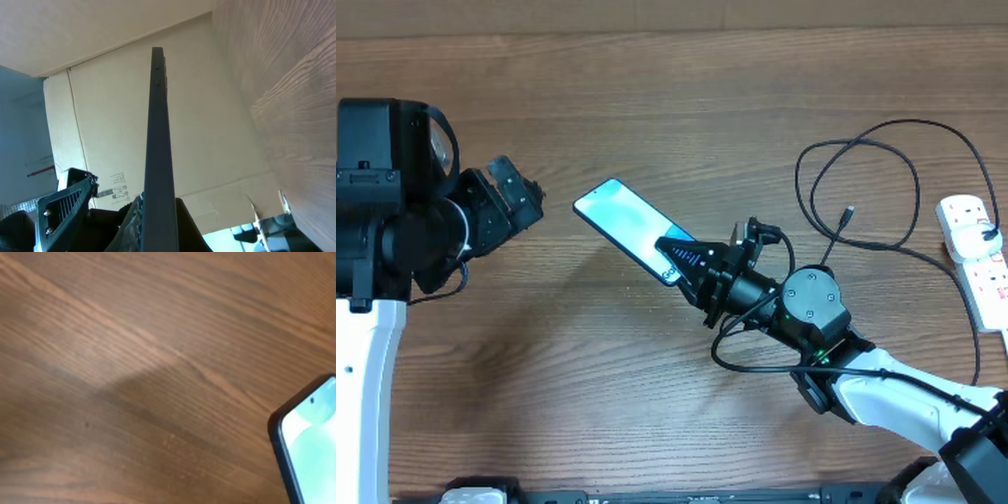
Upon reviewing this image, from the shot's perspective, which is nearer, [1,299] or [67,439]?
[1,299]

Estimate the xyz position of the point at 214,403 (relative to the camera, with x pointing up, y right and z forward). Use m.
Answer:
(-0.029, 0.052, 0.410)

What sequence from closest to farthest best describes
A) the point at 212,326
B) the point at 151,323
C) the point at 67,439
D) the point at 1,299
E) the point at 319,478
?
the point at 319,478 < the point at 1,299 < the point at 67,439 < the point at 151,323 < the point at 212,326

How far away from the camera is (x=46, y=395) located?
348mm

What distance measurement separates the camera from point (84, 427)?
0.362 metres

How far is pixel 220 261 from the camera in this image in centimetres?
40.3

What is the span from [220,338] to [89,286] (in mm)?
149

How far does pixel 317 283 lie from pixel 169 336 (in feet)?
0.668

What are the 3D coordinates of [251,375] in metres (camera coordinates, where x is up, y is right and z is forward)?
(0.002, 0.097, 0.425)

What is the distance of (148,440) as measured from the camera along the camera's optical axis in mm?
385

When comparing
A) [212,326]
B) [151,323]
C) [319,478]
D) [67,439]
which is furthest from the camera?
[212,326]

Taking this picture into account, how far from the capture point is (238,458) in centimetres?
42.5

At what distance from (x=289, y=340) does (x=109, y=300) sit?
219 mm

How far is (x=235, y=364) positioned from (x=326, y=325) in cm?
13.7

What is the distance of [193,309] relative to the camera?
39.5cm

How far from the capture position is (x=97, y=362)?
0.363 metres

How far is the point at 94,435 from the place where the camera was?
0.365 metres

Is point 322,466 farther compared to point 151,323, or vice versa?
point 151,323

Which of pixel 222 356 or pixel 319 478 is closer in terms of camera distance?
pixel 319 478

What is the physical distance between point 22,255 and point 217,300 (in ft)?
0.659

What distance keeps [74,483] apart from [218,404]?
0.581 ft

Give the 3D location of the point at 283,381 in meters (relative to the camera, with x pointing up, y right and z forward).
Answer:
(-0.005, 0.140, 0.441)

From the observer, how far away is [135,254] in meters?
0.371
